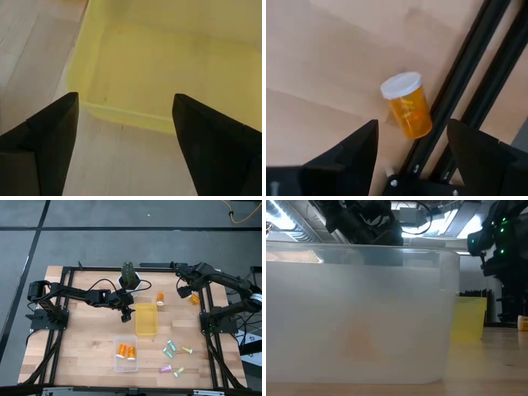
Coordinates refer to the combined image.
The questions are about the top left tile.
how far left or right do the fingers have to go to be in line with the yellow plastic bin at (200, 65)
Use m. 0.086 metres right
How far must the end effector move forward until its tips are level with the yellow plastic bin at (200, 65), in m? 0.134 metres
